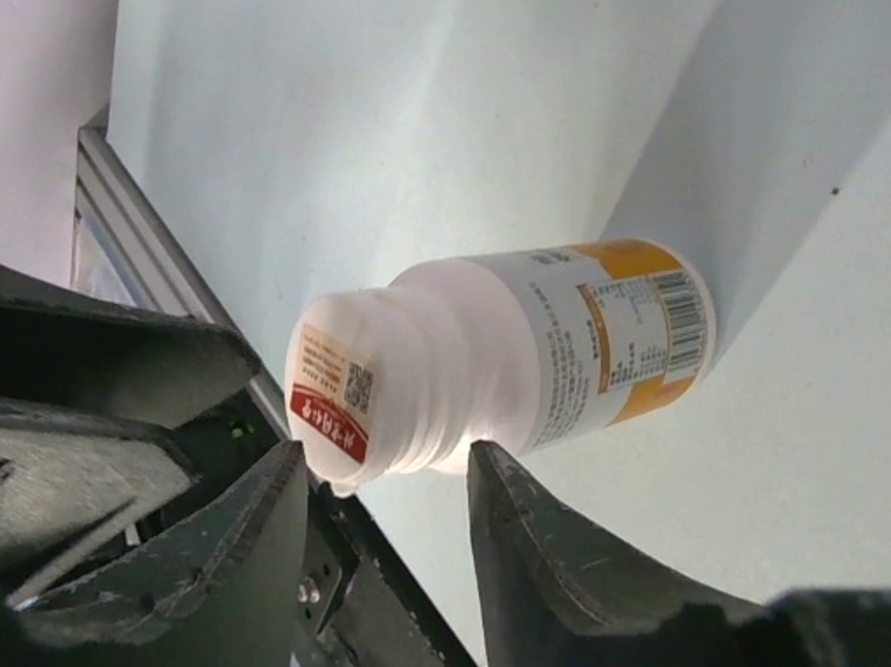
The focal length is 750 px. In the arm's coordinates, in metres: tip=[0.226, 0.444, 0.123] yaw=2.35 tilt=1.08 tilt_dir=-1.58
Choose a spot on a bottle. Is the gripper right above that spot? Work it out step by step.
Bottle: at (516, 348)
Going straight down, the gripper lands at: (387, 454)
Error right in the picture ≈ 0.008 m
Error up in the picture ≈ 0.019 m
Picture right, in the arm's axes = (cos(yaw), sin(yaw)) = (cos(2.35), sin(2.35)) = (-0.703, 0.711)
Picture up, in the arm's axes = (-sin(yaw), cos(yaw)) = (-0.711, -0.703)
Move = error right × picture right + error up × picture up = 0.008 × (-0.703, 0.711) + 0.019 × (-0.711, -0.703) = (-0.019, -0.008) m
Goal = tip + move = (0.226, 0.444) + (-0.019, -0.008) = (0.207, 0.436) m
Length of the move = √((-0.019)² + (-0.008)²) = 0.021 m
Lined up (within 0.02 m)? 0.021 ≥ 0.02, so no
